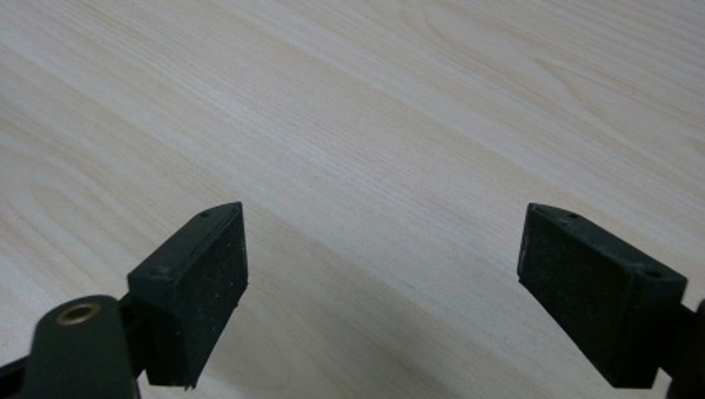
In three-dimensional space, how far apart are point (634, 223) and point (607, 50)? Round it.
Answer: 11 cm
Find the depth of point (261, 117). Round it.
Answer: 16 cm
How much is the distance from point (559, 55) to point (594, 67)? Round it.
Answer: 2 cm
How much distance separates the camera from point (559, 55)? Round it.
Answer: 20 cm
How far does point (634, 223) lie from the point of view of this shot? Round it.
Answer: 16 cm
